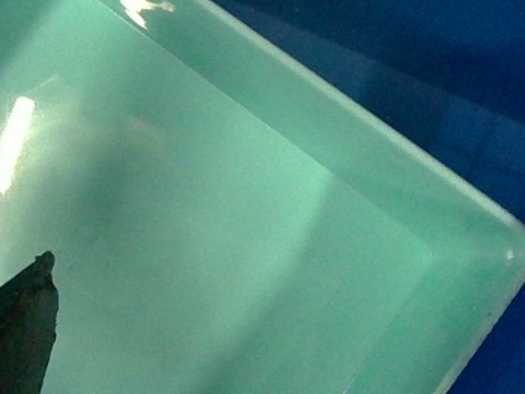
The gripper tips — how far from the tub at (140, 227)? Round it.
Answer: 9 in
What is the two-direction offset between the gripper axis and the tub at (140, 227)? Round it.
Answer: 3 in to the left and 5 in down
